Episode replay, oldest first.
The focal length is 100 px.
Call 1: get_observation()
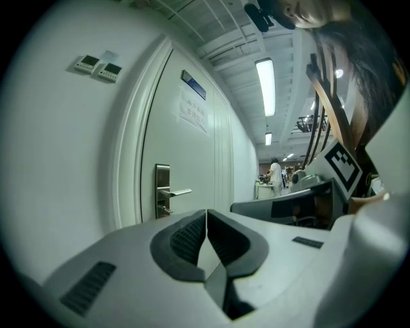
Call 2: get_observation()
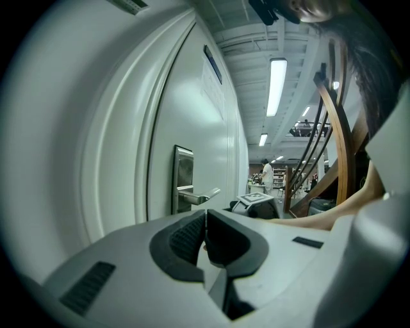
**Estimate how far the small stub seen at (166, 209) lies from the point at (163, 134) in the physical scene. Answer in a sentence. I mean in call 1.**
A string stretched from the point at (163, 134) to the small stub seen at (166, 209) would measure 346 mm.

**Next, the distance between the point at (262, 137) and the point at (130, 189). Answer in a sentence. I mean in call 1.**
Between the point at (262, 137) and the point at (130, 189), the distance is 3938 mm.

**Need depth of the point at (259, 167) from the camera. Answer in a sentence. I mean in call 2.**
The point at (259, 167) lies at roughly 3805 mm from the camera.

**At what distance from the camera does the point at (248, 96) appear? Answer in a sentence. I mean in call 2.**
The camera sees the point at (248, 96) at a depth of 1526 mm.

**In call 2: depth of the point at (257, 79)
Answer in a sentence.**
The point at (257, 79) is at a depth of 1141 mm.

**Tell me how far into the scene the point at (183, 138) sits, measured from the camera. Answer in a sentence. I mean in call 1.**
From where the picture was taken, the point at (183, 138) is about 528 mm away.

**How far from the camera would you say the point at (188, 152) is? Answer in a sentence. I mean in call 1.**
The point at (188, 152) sits 556 mm from the camera.

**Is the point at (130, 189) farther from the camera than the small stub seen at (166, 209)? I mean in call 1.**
no

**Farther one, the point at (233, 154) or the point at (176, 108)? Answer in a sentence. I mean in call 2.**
Between the point at (233, 154) and the point at (176, 108), the greater distance from the camera belongs to the point at (233, 154).

